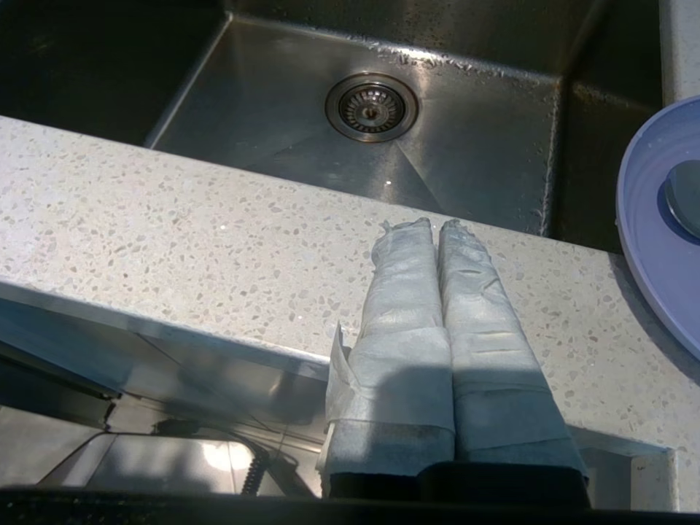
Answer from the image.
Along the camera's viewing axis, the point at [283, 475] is 31 inches out.
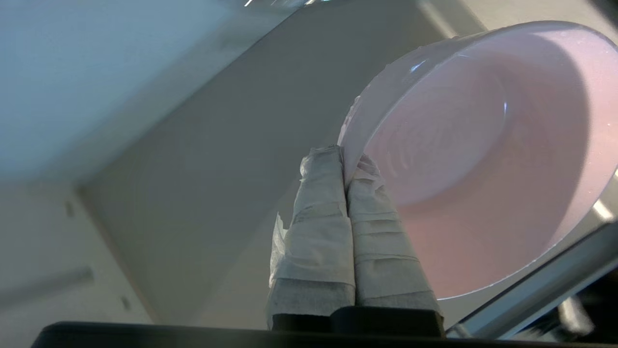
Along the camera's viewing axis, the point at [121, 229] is 20 inches out.
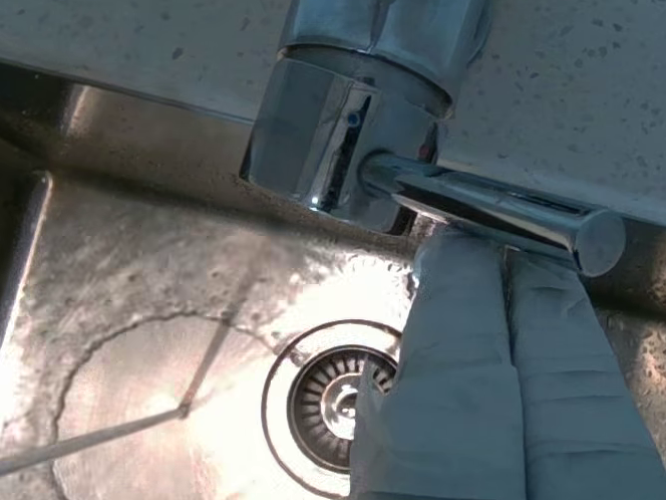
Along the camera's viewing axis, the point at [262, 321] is 16 inches out.
